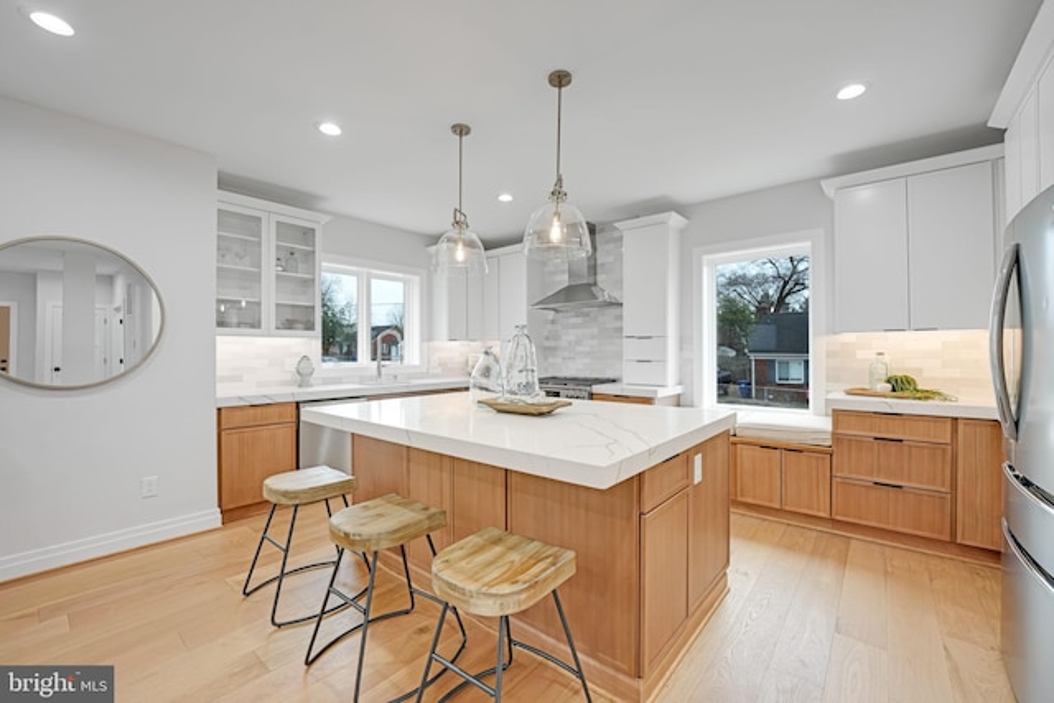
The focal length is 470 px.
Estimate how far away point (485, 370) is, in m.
2.494
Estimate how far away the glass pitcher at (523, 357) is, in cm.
233.8
